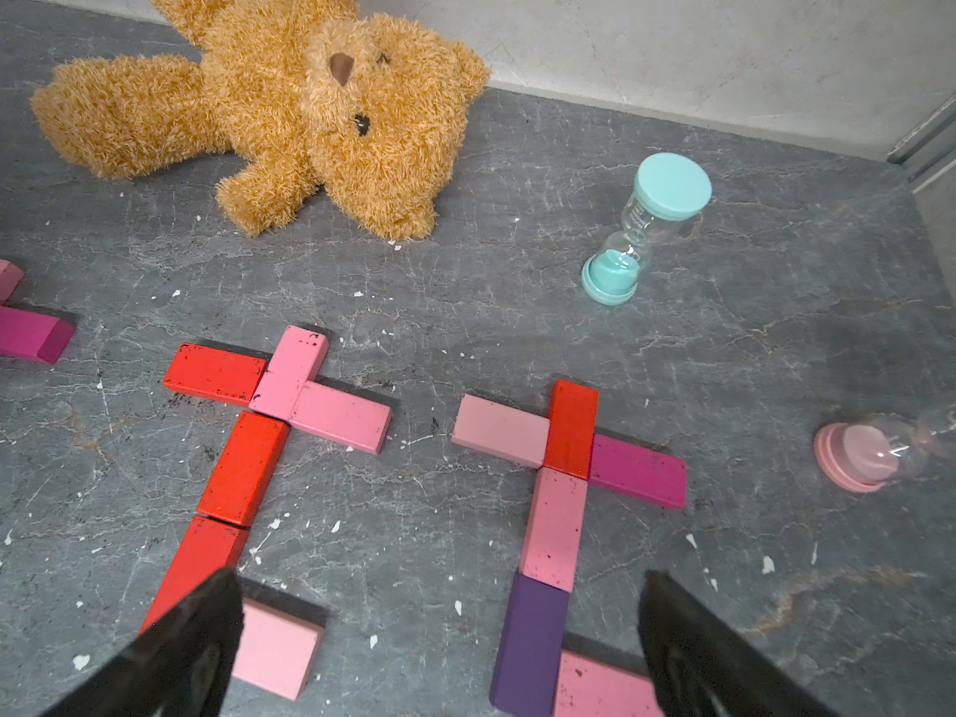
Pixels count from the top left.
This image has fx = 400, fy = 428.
shift to point the jaws at the purple block: 4 centimetres right, 14 centimetres down.
forward distance from the fingertips along the gripper's axis to the purple block: 7 centimetres.
